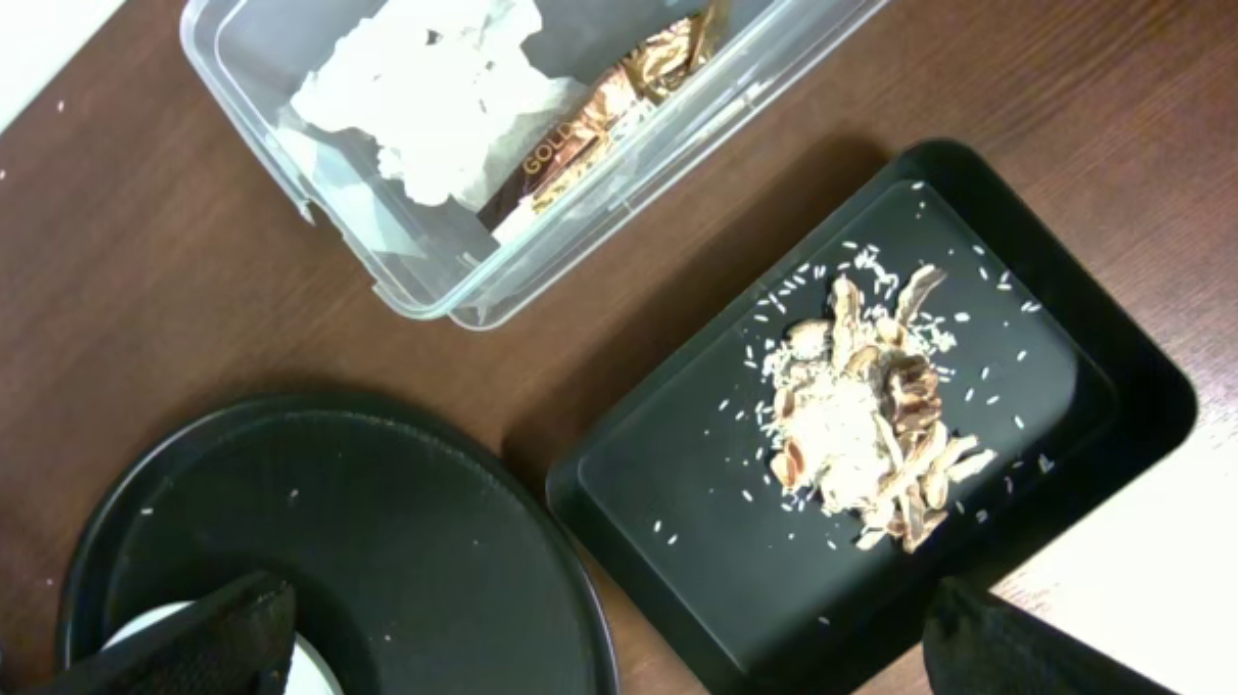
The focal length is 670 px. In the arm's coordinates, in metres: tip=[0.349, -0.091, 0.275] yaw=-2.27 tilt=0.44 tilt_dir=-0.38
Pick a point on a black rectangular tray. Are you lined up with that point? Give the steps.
Black rectangular tray: pixel (785, 612)
Spot straight below the gripper: (680, 420)
Offset right in the picture ≈ 0.060 m
Offset up in the picture ≈ -0.107 m
Picture right, in the arm's axes = (cos(yaw), sin(yaw)) = (cos(-2.27), sin(-2.27)) = (-0.644, -0.765)
Picture up, in the arm's axes = (-sin(yaw), cos(yaw)) = (0.765, -0.644)
Move = offset right × picture right + offset up × picture up = 0.060 × (-0.644, -0.765) + (-0.107) × (0.765, -0.644) = (-0.120, 0.023) m
New position = tip + move = (0.349, -0.091) + (-0.120, 0.023) = (0.229, -0.068) m
Length of the move = √((-0.120)² + 0.023²) = 0.122 m
Lined up (within 0.02 m)? 0.122 ≥ 0.02, so no
